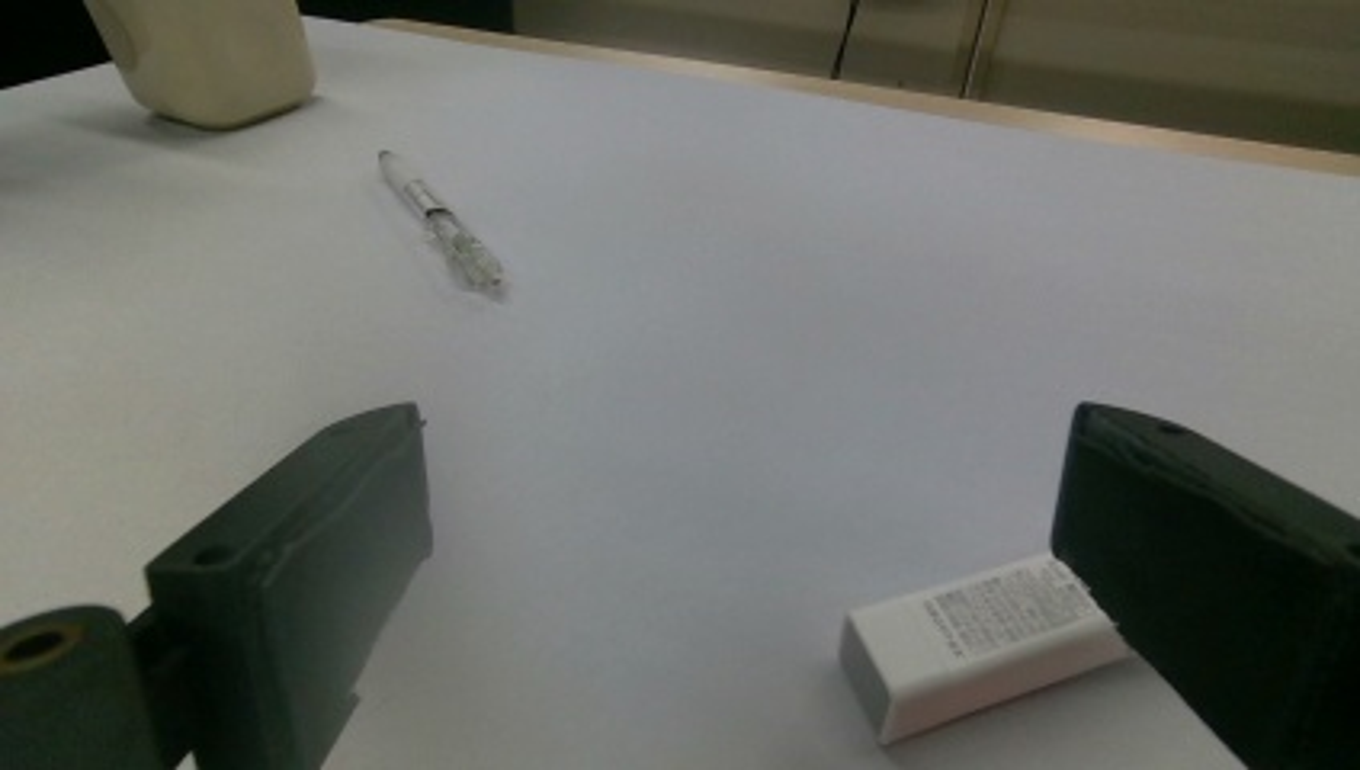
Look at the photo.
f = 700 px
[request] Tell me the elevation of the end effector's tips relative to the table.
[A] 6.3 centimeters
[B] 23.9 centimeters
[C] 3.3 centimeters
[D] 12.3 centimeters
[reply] A
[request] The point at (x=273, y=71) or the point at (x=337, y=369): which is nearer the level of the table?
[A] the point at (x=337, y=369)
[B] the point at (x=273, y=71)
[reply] A
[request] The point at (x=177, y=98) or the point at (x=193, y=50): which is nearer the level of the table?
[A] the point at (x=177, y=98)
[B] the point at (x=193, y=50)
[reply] A
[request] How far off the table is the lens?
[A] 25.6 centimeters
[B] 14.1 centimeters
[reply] B
